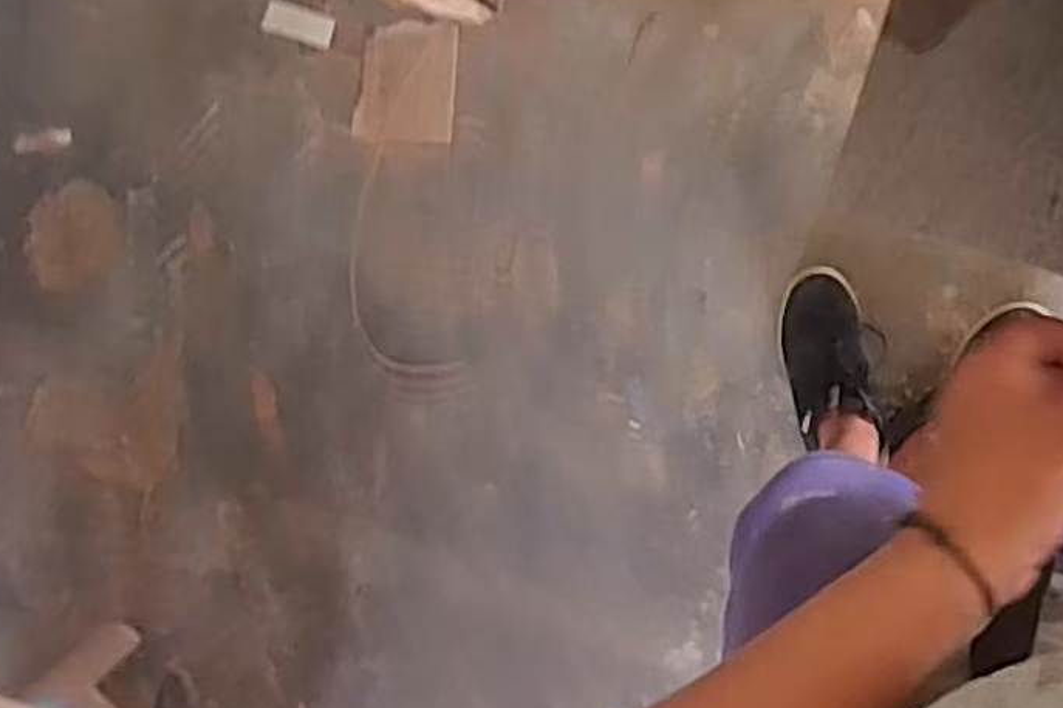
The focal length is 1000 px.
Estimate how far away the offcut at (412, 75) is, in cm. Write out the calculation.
Opposite edges: (405, 19), (405, 146)
Real size ~ 17.0 cm
Size in the image = 146 - 19 = 127 px
Distance from the camera = focal length * real size / size in the image = 1000 * 17.0 / 127 = 133.9 cm
